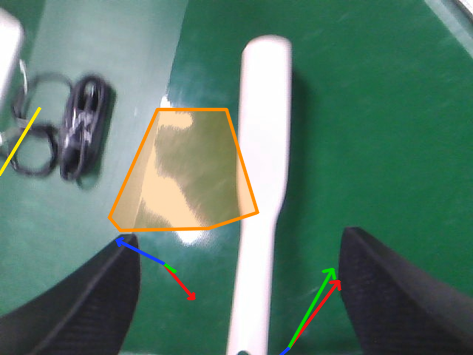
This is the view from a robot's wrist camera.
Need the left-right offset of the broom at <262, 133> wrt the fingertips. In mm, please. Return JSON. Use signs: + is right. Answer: {"right_mm": 21}
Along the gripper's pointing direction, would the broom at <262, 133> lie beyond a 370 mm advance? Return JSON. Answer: {"value": false}
